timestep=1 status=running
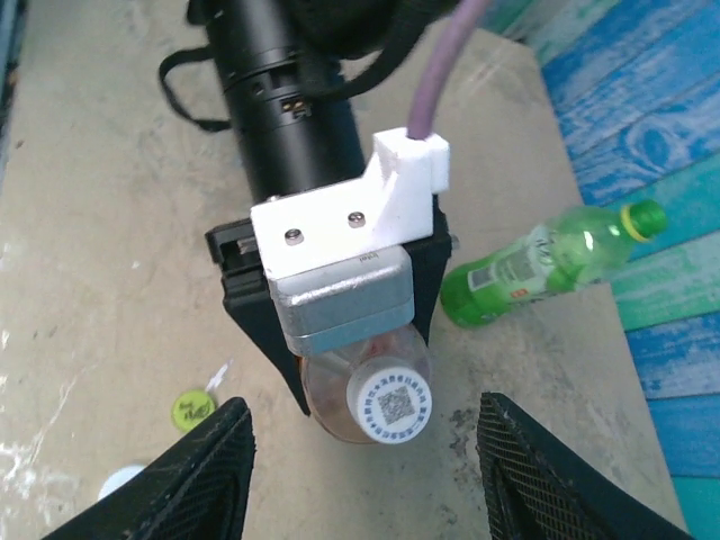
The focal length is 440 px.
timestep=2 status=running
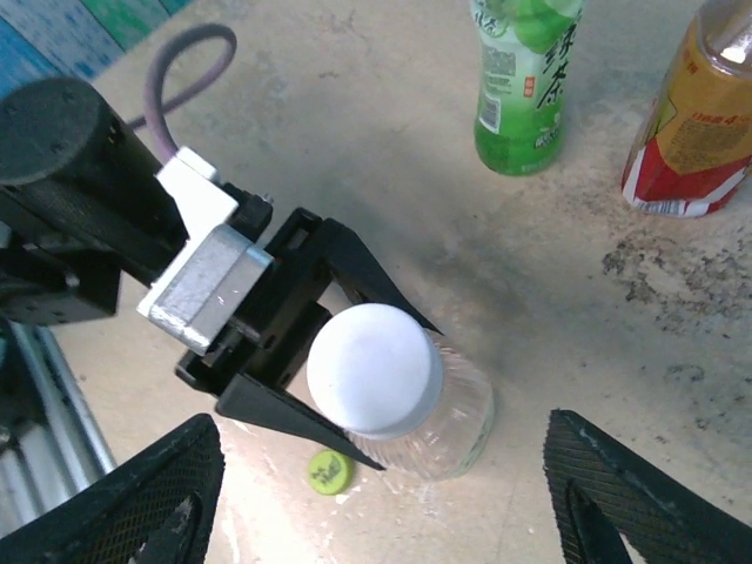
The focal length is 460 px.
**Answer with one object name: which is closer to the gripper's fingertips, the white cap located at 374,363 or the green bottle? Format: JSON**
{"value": "white cap"}

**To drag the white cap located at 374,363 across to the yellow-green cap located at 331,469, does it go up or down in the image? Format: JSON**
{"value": "down"}

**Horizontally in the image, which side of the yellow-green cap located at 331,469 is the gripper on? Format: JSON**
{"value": "right"}

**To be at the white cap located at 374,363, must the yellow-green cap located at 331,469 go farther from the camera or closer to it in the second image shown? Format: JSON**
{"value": "closer"}

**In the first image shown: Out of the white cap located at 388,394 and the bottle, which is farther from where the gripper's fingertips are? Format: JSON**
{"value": "bottle"}

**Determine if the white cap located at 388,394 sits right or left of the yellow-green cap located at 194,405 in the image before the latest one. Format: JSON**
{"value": "right"}

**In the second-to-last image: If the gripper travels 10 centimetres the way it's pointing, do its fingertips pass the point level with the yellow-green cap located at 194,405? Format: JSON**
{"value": false}

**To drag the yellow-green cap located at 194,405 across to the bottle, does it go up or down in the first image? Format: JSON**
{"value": "up"}

